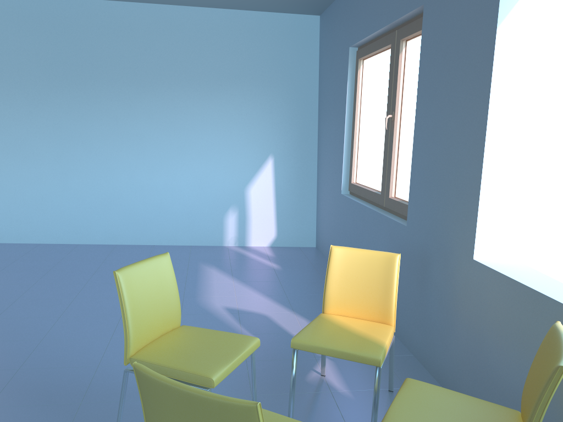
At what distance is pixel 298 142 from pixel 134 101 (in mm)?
1765

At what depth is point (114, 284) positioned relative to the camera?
386 centimetres

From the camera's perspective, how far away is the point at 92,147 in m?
4.99

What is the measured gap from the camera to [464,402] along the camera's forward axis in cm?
163

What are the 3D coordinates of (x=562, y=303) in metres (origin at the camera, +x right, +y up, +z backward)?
(0.94, -0.31, -1.64)

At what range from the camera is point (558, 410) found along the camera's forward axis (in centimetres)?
165

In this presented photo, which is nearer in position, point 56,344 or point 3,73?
point 56,344

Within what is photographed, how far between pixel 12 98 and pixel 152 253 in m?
2.08

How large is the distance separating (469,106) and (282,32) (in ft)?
11.3

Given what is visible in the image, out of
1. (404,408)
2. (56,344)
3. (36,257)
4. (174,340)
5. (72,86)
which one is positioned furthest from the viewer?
(72,86)

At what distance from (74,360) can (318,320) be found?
1.35m

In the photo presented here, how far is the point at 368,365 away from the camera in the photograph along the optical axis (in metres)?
2.67

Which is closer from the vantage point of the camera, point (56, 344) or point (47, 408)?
point (47, 408)

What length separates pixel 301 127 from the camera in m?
5.31

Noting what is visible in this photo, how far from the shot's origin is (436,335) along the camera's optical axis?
8.32ft

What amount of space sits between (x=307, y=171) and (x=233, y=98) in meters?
1.11

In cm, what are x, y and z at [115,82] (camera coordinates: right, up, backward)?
(-170, 132, -500)

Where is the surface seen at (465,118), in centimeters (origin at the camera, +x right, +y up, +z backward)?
(86, 43, -227)

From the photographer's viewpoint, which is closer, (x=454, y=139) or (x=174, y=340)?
(x=174, y=340)

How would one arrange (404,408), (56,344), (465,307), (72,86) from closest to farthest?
(404,408) < (465,307) < (56,344) < (72,86)

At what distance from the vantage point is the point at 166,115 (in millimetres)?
5087

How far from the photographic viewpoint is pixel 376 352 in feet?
6.45

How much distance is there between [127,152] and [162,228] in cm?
87
